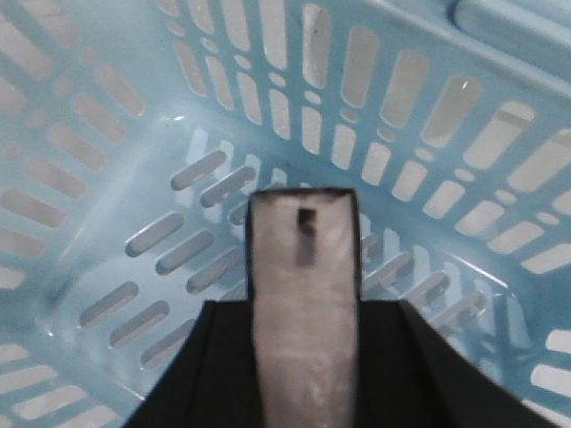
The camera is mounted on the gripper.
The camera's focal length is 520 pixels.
How far is the point at (386, 353) from where the picture was taken? Roughly is fine.
0.10 m.
How far is the point at (270, 270) from where the picture was taken? Roughly is fine.
0.09 m.
How far is the point at (8, 357) from where the picture was taken? Roughly is fine.
0.26 m.
How far is the point at (403, 329) from where the picture was taken? Roughly is fine.
0.10 m.
How far is the point at (29, 78) from where the picture was taken? Roughly is fine.
0.23 m.
How far is the point at (95, 188) from where the picture was taken? Roughly is fine.
0.31 m.
Measure the point at (8, 357) to the point at (29, 78), straight line. Roughly is fine.
0.13 m.
